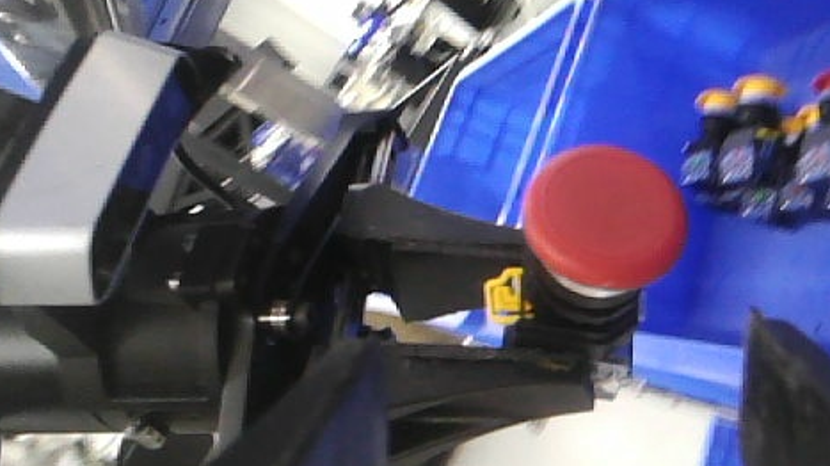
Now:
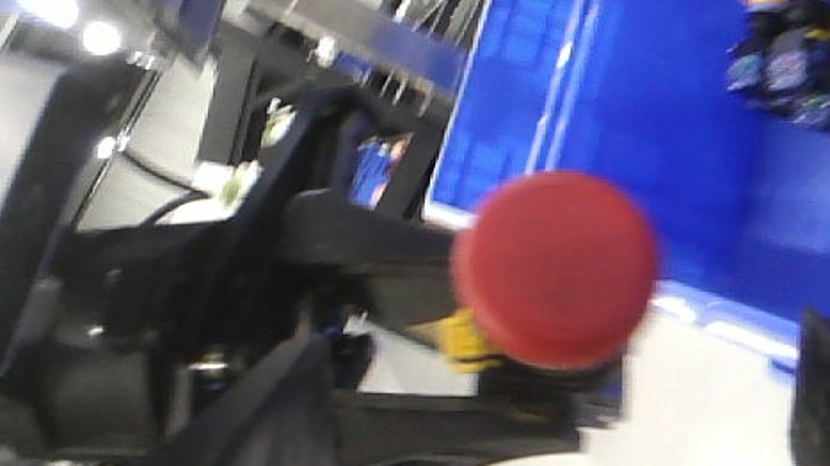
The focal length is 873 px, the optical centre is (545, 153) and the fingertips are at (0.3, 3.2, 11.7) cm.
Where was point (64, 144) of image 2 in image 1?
[172, 117]
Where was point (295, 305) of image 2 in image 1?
[338, 289]
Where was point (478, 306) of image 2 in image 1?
[538, 239]
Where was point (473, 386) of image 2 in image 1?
[506, 339]
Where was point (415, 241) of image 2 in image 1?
[455, 226]
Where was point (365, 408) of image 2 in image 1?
[409, 356]
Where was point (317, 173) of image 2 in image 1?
[358, 176]
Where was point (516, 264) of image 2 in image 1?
[572, 204]
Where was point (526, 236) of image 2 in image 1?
[580, 186]
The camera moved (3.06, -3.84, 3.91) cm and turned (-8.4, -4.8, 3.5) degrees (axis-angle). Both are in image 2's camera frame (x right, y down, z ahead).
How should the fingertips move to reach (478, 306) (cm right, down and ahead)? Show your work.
Same point in image 1: (538, 239)
Lens distortion: small
Without the rotation = (538, 239) rotated by (8.4, 4.8, -3.5) degrees = (613, 109)
Parallax in y = 109 − 306 = -197 px
Pixels from centre = 109 − 153 = -44 px
Depth = (focal length × move down − pixels from centre × move ahead) ÷ parallax = (873 × (-3.84) − (-44) × 3.91) ÷ (-197) = (-3352.32 − (-172.04)) ÷ (-197) = -3180.28 ÷ (-197) = 16.1 cm
Right of the camera = (x − centre x) × depth ÷ focal length = (478 − 545) × 16.1 ÷ 873 = -1.2 cm
Down from the camera = (y − centre y) × depth ÷ focal length = (306 − 153) × 16.1 ÷ 873 = 2.8 cm
From the fingertips = (right, down, depth) − fingertips = (-1.2, 2.8, 16.1) − (0.3, 3.2, 11.7) = (-1.5, -0.4, 4.4) cm
Would the fingertips close on that exact spot? no
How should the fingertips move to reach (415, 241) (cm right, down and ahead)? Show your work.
Same point in image 1: (455, 226)
Lens distortion: small
Without the rotation = (455, 226) rotated by (8.4, 4.8, -3.5) degrees = (529, 101)
Parallax in y = 101 − 241 = -140 px
Pixels from centre = 101 − 153 = -52 px
Depth = (focal length × move down − pixels from centre × move ahead) ÷ parallax = (873 × (-3.84) − (-52) × 3.91) ÷ (-140) = (-3352.32 − (-203.32)) ÷ (-140) = -3149 ÷ (-140) = 22.5 cm
Right of the camera = (x − centre x) × depth ÷ focal length = (415 − 545) × 22.5 ÷ 873 = -3.4 cm
Down from the camera = (y − centre y) × depth ÷ focal length = (241 − 153) × 22.5 ÷ 873 = 2.3 cm
From the fingertips = (right, down, depth) − fingertips = (-3.4, 2.3, 22.5) − (0.3, 3.2, 11.7) = (-3.7, -0.9, 10.8) cm
Would the fingertips close on that exact spot? no
